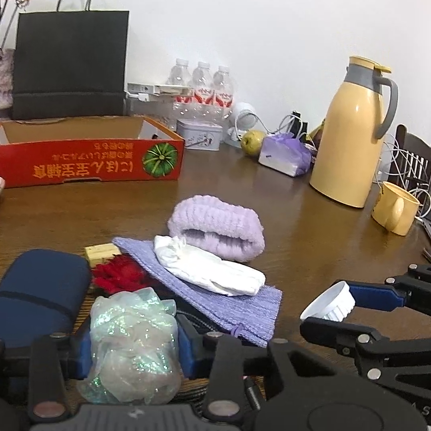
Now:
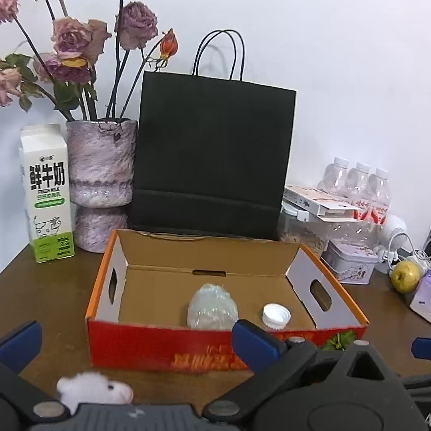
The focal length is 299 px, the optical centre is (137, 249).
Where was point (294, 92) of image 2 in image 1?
[127, 12]
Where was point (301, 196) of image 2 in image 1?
[143, 85]
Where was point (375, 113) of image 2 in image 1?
[215, 25]
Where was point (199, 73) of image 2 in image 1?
[60, 10]
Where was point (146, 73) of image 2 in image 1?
[20, 15]
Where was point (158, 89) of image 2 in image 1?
[28, 24]
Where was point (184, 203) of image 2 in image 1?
[50, 99]
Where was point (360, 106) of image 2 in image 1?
[200, 21]
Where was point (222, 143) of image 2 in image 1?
[74, 53]
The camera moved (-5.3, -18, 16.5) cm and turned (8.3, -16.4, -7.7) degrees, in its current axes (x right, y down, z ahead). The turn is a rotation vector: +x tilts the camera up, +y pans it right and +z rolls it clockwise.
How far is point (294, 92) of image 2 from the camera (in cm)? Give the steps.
Match in image 1: (127, 12)
Lens distortion: too large to triangulate
Estimated depth ≈ 37.6 cm
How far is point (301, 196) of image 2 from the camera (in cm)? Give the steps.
Match in image 1: (143, 85)
Lens distortion: too large to triangulate
Estimated depth ≈ 47.0 cm
